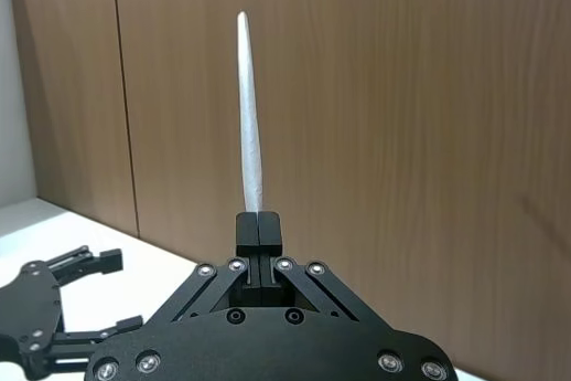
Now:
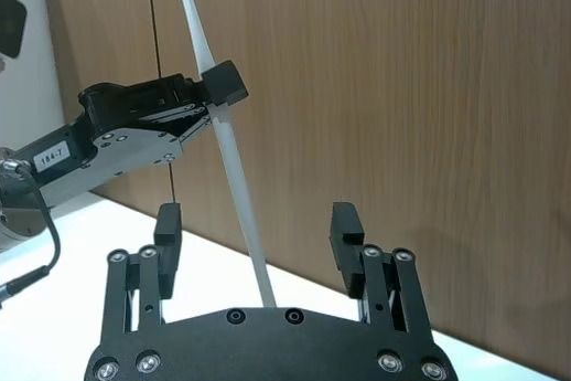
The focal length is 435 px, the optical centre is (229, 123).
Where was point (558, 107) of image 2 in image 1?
[485, 119]
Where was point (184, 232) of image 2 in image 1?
[140, 242]
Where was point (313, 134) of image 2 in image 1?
[269, 144]
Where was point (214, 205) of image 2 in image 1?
[175, 216]
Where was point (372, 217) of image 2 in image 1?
[323, 224]
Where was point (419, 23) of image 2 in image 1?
[364, 40]
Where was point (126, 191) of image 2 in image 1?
[89, 203]
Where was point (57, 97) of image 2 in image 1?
[22, 108]
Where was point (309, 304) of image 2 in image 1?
hidden
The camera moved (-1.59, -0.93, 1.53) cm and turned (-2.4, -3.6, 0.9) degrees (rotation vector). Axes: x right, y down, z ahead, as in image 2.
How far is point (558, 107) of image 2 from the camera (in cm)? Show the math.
Same point in image 1: (485, 119)
Lens distortion: small
Without the rotation = (485, 119) rotated by (2.4, 3.6, -0.9) degrees = (523, 96)
Shift in x = 523 - 558 = -35 px
Pixels from centre = 523 - 229 = 294 px
Depth = (focal length * move right - pixels from centre * move ahead) / shift = (435 * (-1.59) - 294 * 1.53) / (-35) = (-691.65 - 449.82) / (-35) = -1141.47 / (-35) = 32.6 cm
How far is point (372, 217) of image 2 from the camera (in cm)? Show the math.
Same point in image 1: (323, 224)
Lens distortion: small
Without the rotation = (323, 224) rotated by (2.4, 3.6, -0.9) degrees = (353, 205)
Shift in x = 353 - 372 = -19 px
Pixels from centre = 353 - 229 = 124 px
Depth = (focal length * move right - pixels from centre * move ahead) / shift = (435 * (-1.59) - 124 * 1.53) / (-19) = (-691.65 - 189.72) / (-19) = -881.37 / (-19) = 46.4 cm
